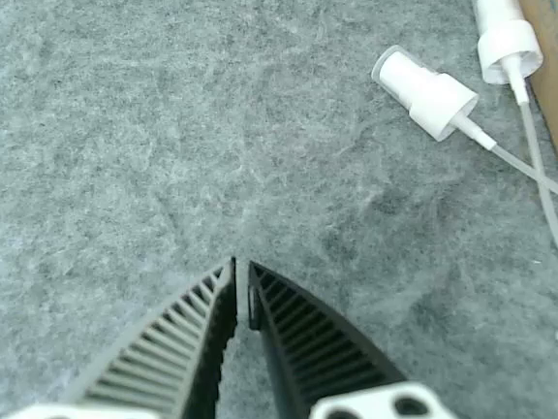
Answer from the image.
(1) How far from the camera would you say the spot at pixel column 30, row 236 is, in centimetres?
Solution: 18.3 cm, roughly.
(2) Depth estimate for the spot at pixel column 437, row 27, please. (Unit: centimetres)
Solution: 20.7 cm, roughly.
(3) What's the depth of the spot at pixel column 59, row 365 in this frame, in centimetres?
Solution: Close to 16.4 cm.
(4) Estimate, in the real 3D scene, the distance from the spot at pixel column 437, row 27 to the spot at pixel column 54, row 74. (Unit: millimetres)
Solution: I get 184 mm.
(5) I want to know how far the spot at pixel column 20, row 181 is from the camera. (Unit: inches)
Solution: Roughly 7.6 in from the viewpoint.
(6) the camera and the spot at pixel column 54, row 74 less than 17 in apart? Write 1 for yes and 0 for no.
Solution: 1
